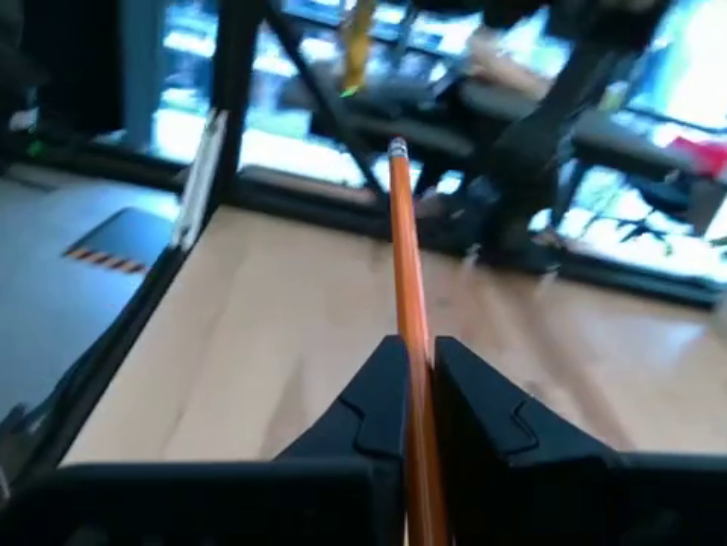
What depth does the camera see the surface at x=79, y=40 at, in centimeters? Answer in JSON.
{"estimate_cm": 229.2}
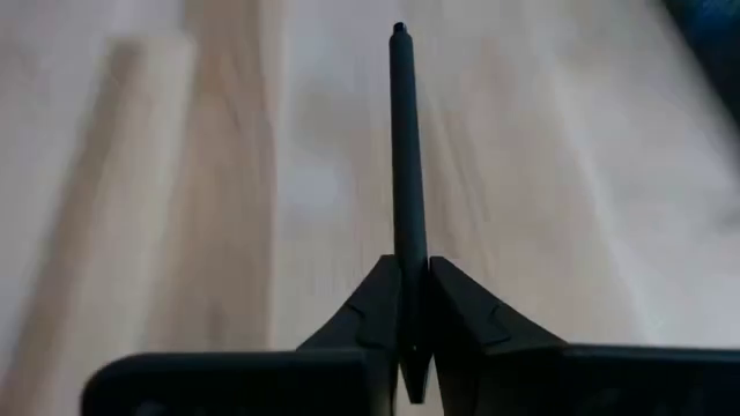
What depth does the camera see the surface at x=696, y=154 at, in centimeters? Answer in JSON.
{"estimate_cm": 16.2}
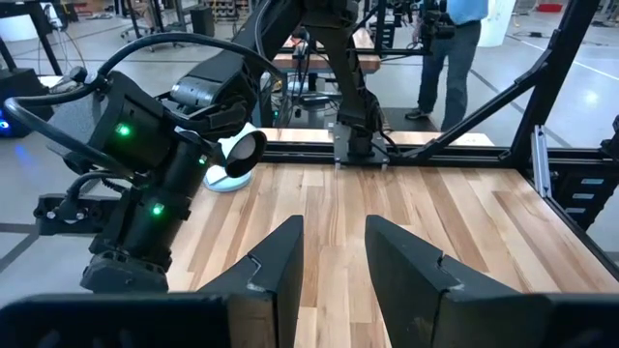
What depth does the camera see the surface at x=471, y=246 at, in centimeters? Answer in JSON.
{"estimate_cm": 52.7}
